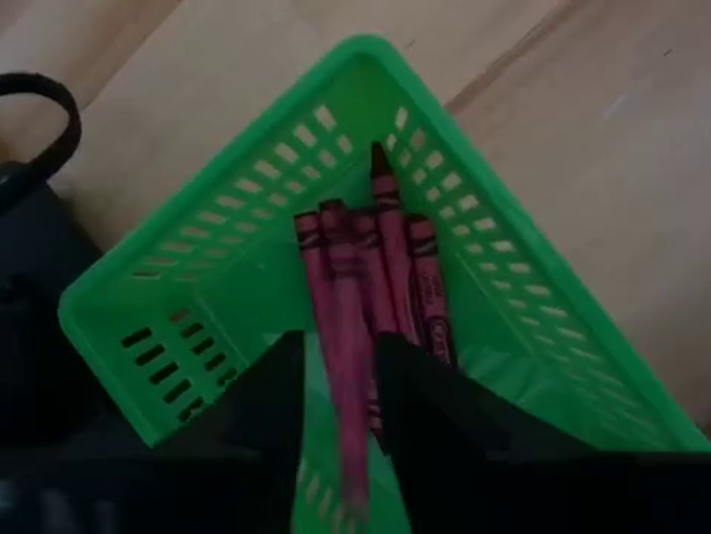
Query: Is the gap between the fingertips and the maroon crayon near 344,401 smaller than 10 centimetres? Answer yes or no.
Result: Yes
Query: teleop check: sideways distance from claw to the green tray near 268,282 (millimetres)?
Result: 22 millimetres left
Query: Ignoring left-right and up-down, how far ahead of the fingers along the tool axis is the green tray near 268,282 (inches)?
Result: 2.7 inches
